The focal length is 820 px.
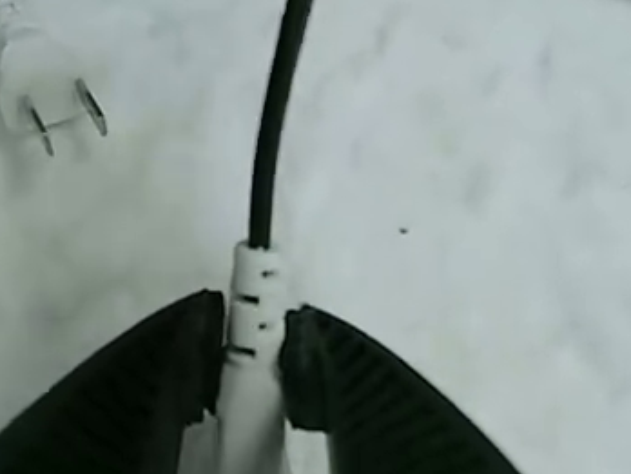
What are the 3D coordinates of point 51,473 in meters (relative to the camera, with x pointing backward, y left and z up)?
(-0.093, 0.030, -0.027)

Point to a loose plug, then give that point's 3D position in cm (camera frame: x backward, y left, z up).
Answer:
(46, 97), at (-19.2, 6.4, 3.3)

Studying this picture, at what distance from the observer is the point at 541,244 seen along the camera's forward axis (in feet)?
0.581

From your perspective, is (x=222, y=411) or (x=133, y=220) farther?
(x=133, y=220)

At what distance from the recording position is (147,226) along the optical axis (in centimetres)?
18.8

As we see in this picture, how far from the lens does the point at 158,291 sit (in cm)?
18.1

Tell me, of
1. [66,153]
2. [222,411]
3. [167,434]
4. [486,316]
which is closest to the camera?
[167,434]

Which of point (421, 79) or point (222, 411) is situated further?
point (421, 79)

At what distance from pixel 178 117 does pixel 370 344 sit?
96mm

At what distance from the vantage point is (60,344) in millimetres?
179

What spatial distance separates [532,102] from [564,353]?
58mm

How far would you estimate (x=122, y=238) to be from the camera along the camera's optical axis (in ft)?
0.616

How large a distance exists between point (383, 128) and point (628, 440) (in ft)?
0.271

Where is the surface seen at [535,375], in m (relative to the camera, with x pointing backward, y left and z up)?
(-0.167, -0.043, -0.027)

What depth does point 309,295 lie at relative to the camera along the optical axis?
0.177 meters

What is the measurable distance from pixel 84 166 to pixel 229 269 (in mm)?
47

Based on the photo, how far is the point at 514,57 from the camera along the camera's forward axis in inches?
7.71

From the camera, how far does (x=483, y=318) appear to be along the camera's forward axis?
172 millimetres

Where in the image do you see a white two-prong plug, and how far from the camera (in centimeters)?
(252, 391), 12.8 centimeters
